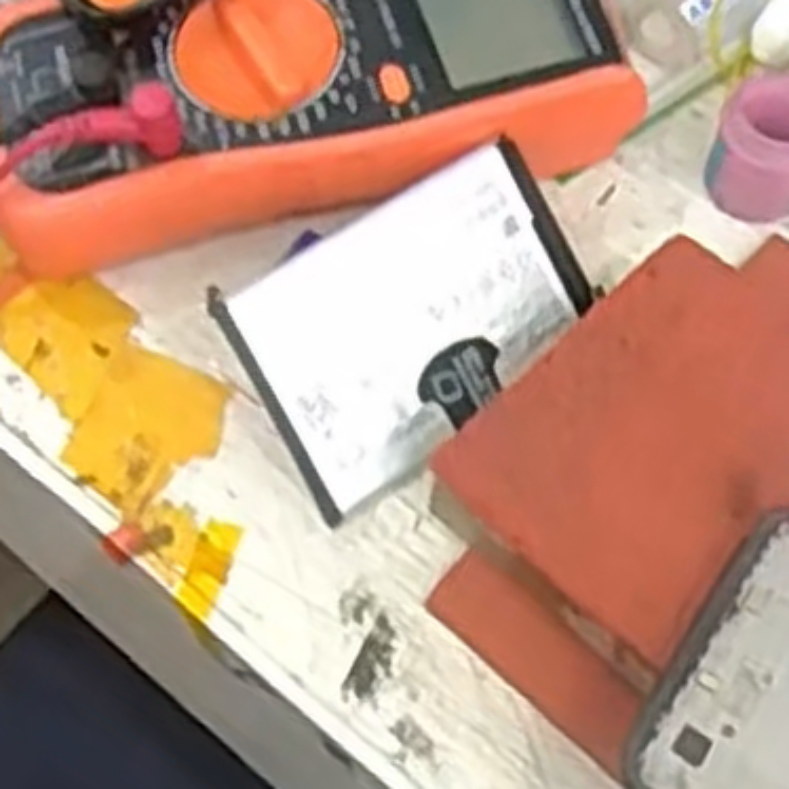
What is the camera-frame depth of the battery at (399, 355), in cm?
38.8
